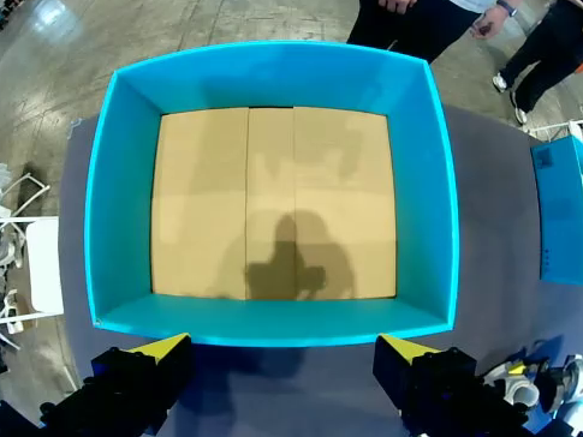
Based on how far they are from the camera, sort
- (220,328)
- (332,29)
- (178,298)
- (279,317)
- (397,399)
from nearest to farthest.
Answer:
(397,399)
(220,328)
(279,317)
(178,298)
(332,29)

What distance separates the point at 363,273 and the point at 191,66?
13.71 inches

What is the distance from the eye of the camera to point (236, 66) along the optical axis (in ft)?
0.85

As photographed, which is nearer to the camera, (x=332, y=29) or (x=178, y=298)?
(x=178, y=298)

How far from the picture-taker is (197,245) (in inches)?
13.07

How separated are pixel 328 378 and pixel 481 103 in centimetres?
184.7

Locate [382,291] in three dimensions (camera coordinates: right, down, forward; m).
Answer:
(0.130, 0.101, 0.334)

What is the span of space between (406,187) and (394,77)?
0.15 meters

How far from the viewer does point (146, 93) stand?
279 mm

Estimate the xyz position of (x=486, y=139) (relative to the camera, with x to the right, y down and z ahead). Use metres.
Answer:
(0.380, -0.165, 0.374)

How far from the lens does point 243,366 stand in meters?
0.32

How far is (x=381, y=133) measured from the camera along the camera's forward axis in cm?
35.6

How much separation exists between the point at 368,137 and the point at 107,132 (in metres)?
0.35

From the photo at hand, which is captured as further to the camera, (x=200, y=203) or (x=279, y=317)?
(x=200, y=203)

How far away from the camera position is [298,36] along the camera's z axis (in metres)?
1.23

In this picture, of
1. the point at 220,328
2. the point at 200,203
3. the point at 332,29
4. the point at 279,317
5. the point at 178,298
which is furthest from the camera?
the point at 332,29

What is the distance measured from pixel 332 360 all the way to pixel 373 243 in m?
0.18

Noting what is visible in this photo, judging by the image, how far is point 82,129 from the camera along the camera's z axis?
0.35m

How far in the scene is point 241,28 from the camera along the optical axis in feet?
4.06

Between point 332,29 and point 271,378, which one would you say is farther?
point 332,29

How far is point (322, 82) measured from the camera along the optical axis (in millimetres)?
293

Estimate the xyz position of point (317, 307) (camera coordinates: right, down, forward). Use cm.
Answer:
(3.2, 10.7, 29.1)

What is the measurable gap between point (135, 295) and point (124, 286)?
0.03 m
